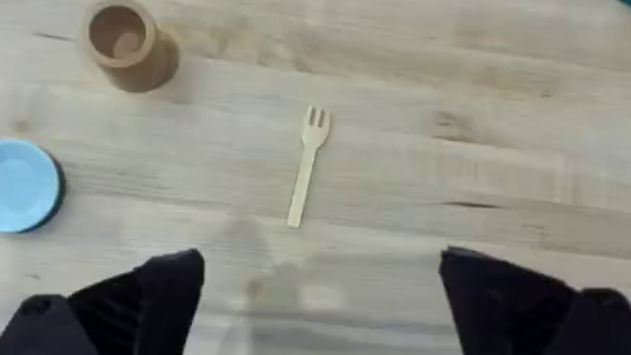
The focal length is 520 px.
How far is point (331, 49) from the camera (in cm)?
48.6
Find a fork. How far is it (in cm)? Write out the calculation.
Location: (316, 126)
Endpoints: (296, 226), (320, 108)
Size in pixels = sqrt((320 - 296)^2 + (226 - 108)^2) = 120 px
Physical size ≈ 11.0 cm
Distance = focal length * physical size / size in pixels = 520 * 11.0 / 120 = 47.7 cm
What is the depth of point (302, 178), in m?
0.468
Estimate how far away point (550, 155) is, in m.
0.496
